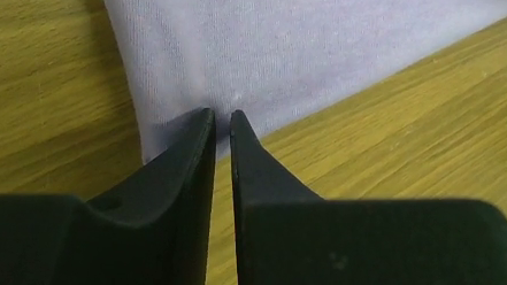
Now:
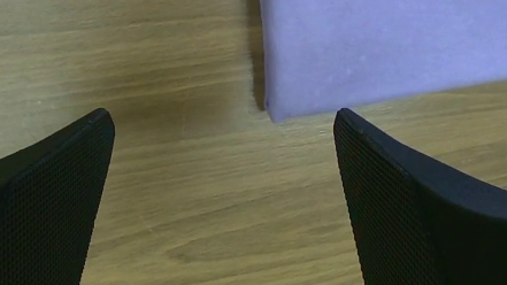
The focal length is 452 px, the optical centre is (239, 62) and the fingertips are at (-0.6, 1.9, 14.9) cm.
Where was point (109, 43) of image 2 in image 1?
out of view
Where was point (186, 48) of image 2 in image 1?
[30, 120]
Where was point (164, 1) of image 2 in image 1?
out of view
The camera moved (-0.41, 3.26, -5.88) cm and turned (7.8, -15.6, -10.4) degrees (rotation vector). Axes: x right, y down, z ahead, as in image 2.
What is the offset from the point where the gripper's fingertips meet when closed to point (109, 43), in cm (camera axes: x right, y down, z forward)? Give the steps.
Match in image 1: out of view, so can't triangulate
Estimated depth ≈ 18.7 cm
Right of the camera = (x − centre x) × depth / focal length = (109 − 239) × 18.7 / 452 = -5.4 cm
Down from the camera = (y − centre y) × depth / focal length = (43 − 62) × 18.7 / 452 = -0.8 cm
Offset = (right, down, depth) − fingertips = (-5.4, -0.8, 18.7) − (-0.6, 1.9, 14.9) = (-4.8, -2.7, 3.8) cm
Between the fingers? no
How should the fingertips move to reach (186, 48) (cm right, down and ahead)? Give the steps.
Match in image 1: (30, 120)
Lens distortion: small
Corrected for the turn = (30, 120) rotated by (-7.8, 15.6, 10.4) degrees = (151, 150)
Shift in y = 150 − 48 = 102 px
Pixels from centre = 150 − 62 = 88 px
Depth = (focal length × move down − pixels from centre × move ahead) / shift = (452 × 3.26 − 88 × (-5.88)) / 102 = (1473.52 − (-517.44)) / 102 = 1990.96 / 102 = 19.5 cm
Right of the camera = (x − centre x) × depth / focal length = (186 − 239) × 19.5 / 452 = -2.3 cm
Down from the camera = (y − centre y) × depth / focal length = (48 − 62) × 19.5 / 452 = -0.6 cm
Offset = (right, down, depth) − fingertips = (-2.3, -0.6, 19.5) − (-0.6, 1.9, 14.9) = (-1.7, -2.5, 4.6) cm
Between the fingers? no
